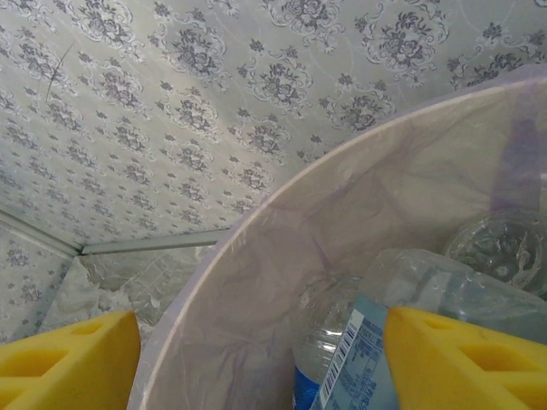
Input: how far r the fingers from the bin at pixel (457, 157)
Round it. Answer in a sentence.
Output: The gap from the gripper tips to the bin is around 13 cm.
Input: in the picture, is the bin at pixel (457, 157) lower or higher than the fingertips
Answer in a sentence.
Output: The bin at pixel (457, 157) is higher in the picture.
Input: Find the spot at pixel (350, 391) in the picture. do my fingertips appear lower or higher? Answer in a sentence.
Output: In the picture, the fingertips appear higher than the spot at pixel (350, 391).
